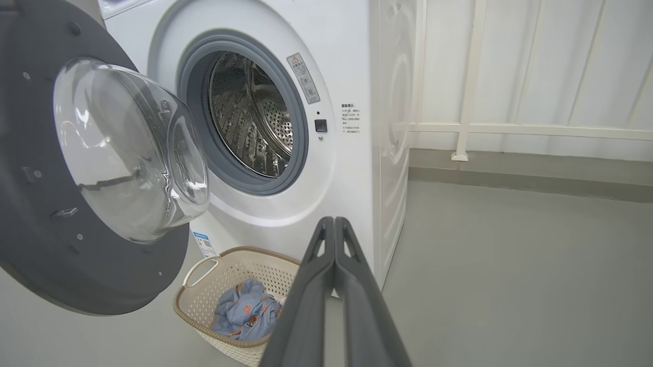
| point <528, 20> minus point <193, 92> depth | 30.6cm |
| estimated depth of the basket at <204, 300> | 58.5cm |
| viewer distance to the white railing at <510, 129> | 97.2cm |
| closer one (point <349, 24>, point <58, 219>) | point <58, 219> |
